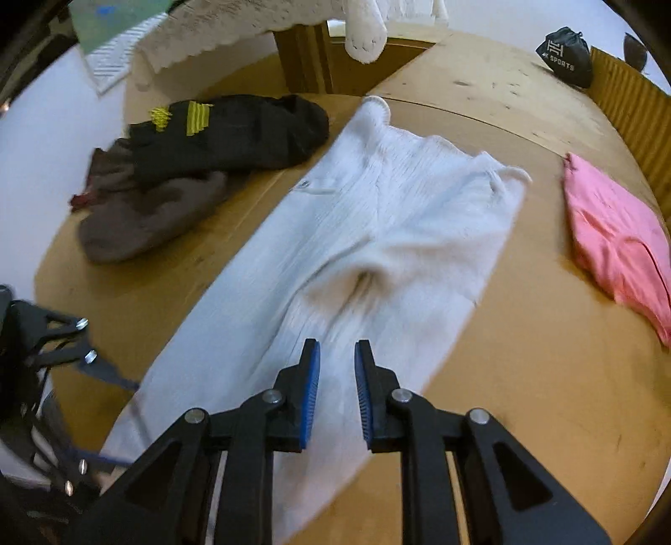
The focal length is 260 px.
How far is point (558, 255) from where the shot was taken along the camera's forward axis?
0.720 ft

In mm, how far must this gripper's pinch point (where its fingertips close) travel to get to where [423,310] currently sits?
102

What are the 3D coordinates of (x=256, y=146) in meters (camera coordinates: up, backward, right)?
(0.175, -0.302, -0.107)

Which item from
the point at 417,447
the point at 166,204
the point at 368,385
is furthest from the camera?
the point at 166,204

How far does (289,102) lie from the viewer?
1.080 feet

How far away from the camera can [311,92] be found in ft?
2.293

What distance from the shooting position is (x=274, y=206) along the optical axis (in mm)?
303

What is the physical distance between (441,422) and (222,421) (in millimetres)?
71

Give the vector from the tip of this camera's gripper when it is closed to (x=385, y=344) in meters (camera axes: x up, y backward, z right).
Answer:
(-0.014, -0.060, 0.035)

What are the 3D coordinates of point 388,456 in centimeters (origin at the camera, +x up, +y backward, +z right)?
(-14.2, -16.8, 4.1)

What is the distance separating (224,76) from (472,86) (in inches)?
34.15

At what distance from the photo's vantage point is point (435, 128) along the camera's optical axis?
34.7cm

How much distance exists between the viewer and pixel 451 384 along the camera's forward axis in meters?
0.187

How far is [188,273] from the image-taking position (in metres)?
0.278

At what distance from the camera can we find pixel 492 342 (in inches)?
7.73

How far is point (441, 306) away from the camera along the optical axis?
0.207 m

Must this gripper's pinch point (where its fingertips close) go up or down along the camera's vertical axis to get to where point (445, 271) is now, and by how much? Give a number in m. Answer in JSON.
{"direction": "up", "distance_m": 0.042}

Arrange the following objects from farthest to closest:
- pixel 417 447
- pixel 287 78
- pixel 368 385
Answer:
1. pixel 287 78
2. pixel 368 385
3. pixel 417 447

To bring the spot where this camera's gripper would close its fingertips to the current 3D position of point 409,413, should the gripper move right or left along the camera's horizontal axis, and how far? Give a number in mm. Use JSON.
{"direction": "right", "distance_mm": 21}

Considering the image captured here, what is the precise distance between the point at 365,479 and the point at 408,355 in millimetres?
110

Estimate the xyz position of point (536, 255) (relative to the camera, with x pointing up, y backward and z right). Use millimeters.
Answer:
(26, -225, 222)

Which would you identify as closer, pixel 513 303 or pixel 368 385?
pixel 368 385

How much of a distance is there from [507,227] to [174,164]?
1.352 feet

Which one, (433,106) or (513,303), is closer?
(513,303)

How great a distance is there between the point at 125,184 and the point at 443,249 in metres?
0.406

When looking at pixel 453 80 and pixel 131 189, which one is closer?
pixel 131 189

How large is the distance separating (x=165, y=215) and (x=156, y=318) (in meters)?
0.128
